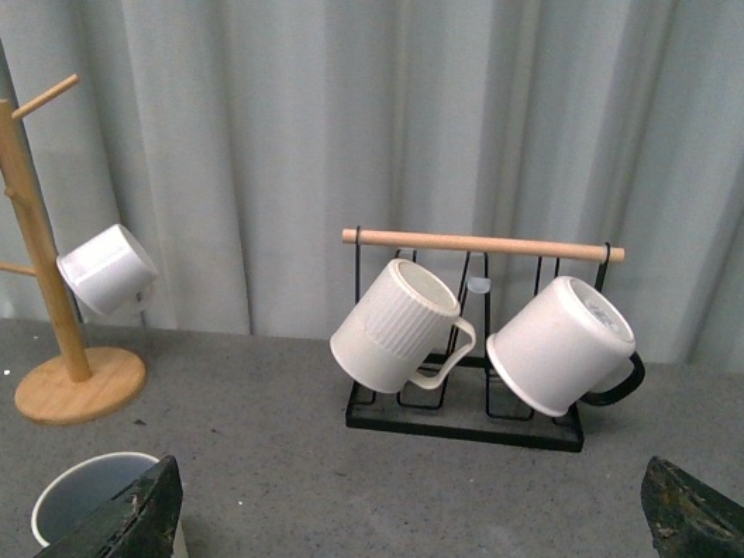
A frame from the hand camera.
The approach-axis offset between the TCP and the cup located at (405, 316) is 339 mm.
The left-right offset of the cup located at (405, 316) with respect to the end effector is 33 mm to the right.
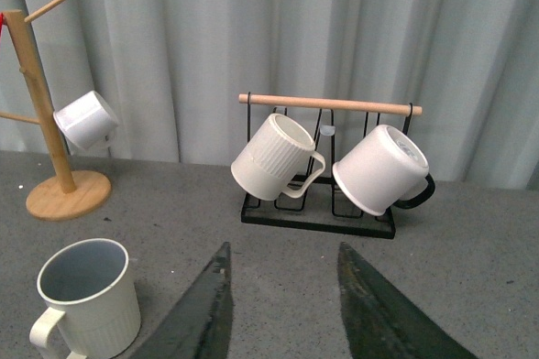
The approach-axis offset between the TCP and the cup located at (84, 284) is 200 mm.
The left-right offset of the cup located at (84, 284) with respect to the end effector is 184 mm to the left.
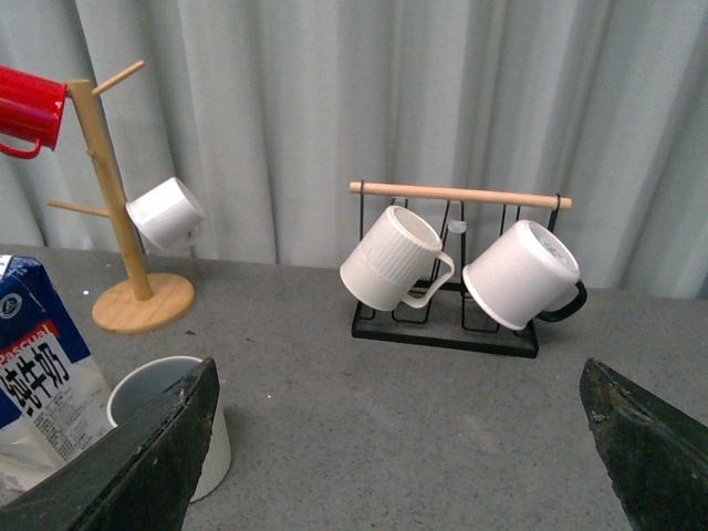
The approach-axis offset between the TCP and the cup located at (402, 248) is 337 mm.
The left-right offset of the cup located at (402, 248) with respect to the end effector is 41 mm to the right.
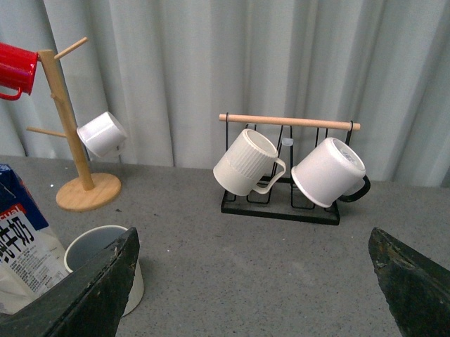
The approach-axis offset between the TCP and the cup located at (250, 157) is 339 mm.
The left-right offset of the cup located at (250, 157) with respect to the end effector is 33 mm to the right.
